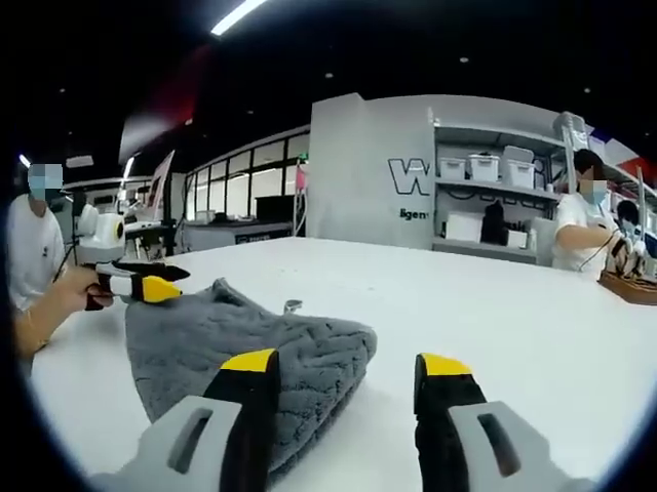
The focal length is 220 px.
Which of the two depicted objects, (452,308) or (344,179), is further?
(344,179)

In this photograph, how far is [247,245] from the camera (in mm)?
909

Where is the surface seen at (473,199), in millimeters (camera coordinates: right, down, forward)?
(1564, -663, 2115)

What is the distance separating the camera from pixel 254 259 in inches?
24.80

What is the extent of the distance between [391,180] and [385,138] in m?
0.58

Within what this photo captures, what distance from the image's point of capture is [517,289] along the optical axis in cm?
39.3

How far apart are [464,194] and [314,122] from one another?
87.27 inches

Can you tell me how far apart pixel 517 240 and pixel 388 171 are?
68.85 inches

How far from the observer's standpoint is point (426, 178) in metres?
2.35

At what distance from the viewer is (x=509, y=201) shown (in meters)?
1.91

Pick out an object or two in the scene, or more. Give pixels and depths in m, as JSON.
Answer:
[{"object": "wall", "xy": [411, 176], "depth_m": 2.430}]

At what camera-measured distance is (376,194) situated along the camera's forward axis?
2.65 metres

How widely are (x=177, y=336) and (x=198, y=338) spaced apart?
0.075 ft

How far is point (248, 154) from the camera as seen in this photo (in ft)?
13.51

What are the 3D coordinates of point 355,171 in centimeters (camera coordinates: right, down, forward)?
(20.4, -105.3, 255.0)

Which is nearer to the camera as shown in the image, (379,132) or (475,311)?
(475,311)

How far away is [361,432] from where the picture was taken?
4.58 inches

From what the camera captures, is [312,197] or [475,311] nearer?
[475,311]
